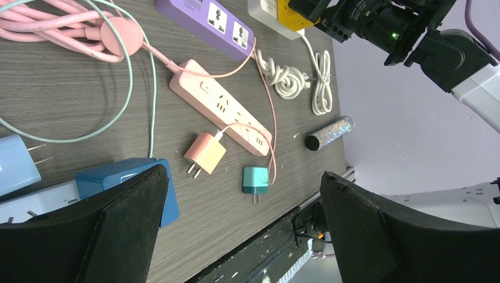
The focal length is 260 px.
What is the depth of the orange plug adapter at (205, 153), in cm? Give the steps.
Real size ≈ 4.5 cm
Edges: (192, 144), (218, 163)
Size in pixels = √((218 − 192)² + (163 − 144)²) = 32 px
Depth = focal length × real size / size in pixels = 260 × 4.5 / 32 = 36.6 cm
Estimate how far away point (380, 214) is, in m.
0.082
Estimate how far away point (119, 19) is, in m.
0.240
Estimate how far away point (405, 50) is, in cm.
35.7
